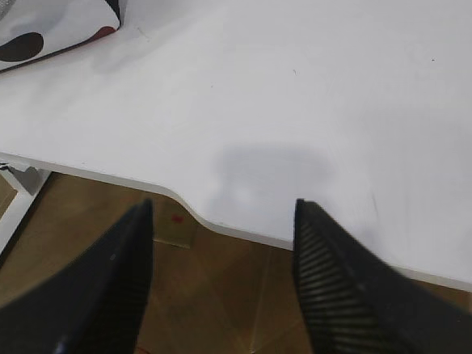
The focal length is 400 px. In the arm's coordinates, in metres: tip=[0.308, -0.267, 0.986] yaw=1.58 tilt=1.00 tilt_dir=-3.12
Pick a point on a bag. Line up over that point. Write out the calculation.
Bag: pixel (27, 12)
Spot straight below the gripper: (225, 331)
Error right in the picture ≈ -0.198 m
Error up in the picture ≈ 0.303 m
Picture right, in the arm's axes = (cos(yaw), sin(yaw)) = (cos(1.58), sin(1.58)) = (-0.009, 1.000)
Picture up, in the arm's axes = (-sin(yaw), cos(yaw)) = (-1.000, -0.009)
Move = error right × picture right + error up × picture up = -0.198 × (-0.009, 1.000) + 0.303 × (-1.000, -0.009) = (-0.301, -0.201) m
Target = tip + move = (0.308, -0.267) + (-0.301, -0.201) = (0.007, -0.468) m
Length of the move = √((-0.301)² + (-0.201)²) = 0.362 m
Lined up before moving (within 0.02 m)? 0.362 ≥ 0.02, so no
